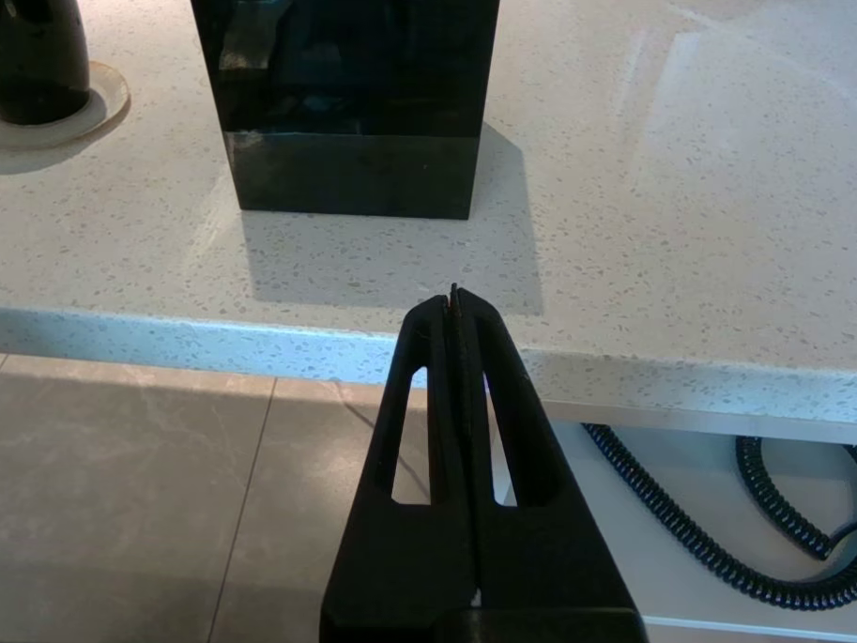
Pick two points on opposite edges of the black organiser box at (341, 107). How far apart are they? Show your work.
Actual span ~ 12.0 cm
Edges: (217, 107), (483, 107)
Span in pixels = 483 - 217 = 266 px
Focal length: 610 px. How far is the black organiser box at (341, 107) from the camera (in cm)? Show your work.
Distance from the camera = focal length * actual span / span in pixels = 610 * 12.0 / 266 = 27.5 cm
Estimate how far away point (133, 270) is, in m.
0.292
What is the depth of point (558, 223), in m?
0.311
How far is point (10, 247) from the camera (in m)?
0.307
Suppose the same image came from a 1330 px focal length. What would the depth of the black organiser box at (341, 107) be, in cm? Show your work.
Distance from the camera = focal length * actual span / span in pixels = 1330 * 12.0 / 266 = 60.0 cm
